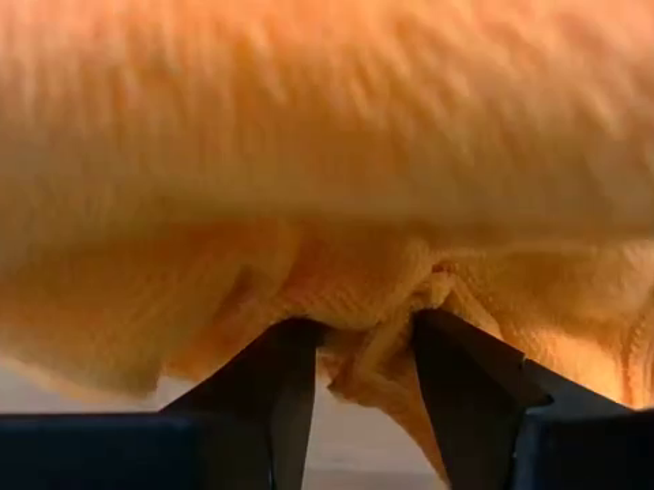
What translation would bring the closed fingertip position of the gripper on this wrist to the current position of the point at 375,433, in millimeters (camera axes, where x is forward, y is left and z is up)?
(70, -8, -58)

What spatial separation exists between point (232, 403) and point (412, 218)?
0.048 m

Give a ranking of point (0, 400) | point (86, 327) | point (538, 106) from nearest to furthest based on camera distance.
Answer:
point (538, 106) → point (86, 327) → point (0, 400)

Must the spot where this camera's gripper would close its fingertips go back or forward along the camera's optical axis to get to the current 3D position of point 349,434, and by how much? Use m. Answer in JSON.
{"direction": "forward", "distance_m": 0.069}

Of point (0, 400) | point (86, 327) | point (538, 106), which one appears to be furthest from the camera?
point (0, 400)

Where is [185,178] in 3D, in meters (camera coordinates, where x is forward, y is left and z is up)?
(0.083, 0.026, 0.012)

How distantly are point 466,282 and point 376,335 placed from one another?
2.4 cm

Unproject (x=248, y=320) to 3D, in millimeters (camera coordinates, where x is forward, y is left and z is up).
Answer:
(99, 17, -17)

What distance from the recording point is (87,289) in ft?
0.317

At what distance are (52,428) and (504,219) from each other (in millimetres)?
78

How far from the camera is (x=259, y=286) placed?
0.312 ft

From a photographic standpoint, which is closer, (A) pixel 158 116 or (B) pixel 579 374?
(A) pixel 158 116

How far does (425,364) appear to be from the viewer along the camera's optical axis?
94mm

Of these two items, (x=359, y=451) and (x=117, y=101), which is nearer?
(x=117, y=101)

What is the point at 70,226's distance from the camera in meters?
0.089

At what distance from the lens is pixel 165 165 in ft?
0.267

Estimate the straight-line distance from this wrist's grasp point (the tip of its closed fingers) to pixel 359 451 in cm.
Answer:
9.8

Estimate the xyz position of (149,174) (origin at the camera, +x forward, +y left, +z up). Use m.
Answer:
(0.083, 0.033, 0.013)

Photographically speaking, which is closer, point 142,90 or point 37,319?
point 142,90

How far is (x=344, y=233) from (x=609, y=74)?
5.7 centimetres

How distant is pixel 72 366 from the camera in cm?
10.2

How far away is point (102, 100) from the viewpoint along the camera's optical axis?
79mm

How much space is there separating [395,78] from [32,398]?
0.171 meters

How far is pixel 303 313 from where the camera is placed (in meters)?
0.096

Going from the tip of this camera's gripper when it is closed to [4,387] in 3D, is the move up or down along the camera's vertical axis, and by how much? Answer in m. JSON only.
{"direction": "down", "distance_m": 0.033}

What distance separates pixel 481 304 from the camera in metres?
0.102
